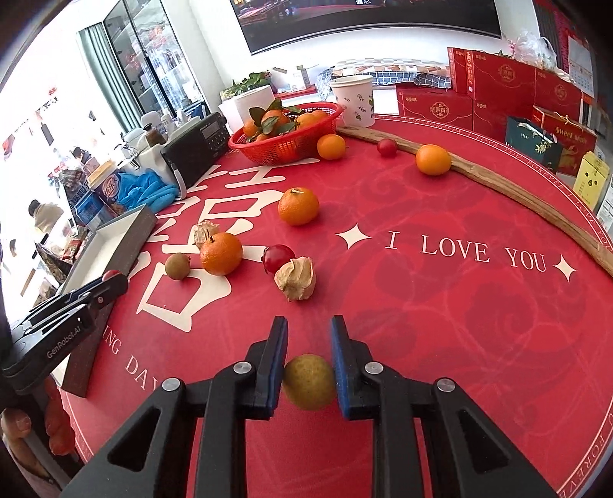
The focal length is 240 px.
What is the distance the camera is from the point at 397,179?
21.7 centimetres

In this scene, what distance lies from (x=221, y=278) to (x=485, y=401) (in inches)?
8.33

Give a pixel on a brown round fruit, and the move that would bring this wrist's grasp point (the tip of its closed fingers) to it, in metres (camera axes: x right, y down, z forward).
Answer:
(177, 265), offset (-0.123, -0.033, 0.065)

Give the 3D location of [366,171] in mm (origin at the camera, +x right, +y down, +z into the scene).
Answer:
(62, -99, 239)

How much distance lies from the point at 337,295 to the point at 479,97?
1.325 meters

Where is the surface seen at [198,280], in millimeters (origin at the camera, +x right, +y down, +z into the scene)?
(-102, 17, 200)

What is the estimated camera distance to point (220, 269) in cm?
17.9

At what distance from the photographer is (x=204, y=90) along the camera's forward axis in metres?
1.453

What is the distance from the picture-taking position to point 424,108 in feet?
3.074

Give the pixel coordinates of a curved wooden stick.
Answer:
(509, 192)

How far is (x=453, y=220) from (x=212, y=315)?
0.682ft

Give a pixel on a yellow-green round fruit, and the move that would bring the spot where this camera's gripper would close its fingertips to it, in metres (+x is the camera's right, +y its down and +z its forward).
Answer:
(309, 381), offset (-0.001, 0.015, -0.036)

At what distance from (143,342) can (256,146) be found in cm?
24.4

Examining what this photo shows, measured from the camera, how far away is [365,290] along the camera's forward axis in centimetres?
15.1

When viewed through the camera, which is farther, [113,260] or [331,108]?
[331,108]

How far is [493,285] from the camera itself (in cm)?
12.3

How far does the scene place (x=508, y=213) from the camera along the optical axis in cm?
15.3

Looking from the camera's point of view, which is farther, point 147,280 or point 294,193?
point 147,280

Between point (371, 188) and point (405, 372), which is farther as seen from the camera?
point (371, 188)

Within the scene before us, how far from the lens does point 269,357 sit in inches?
3.29
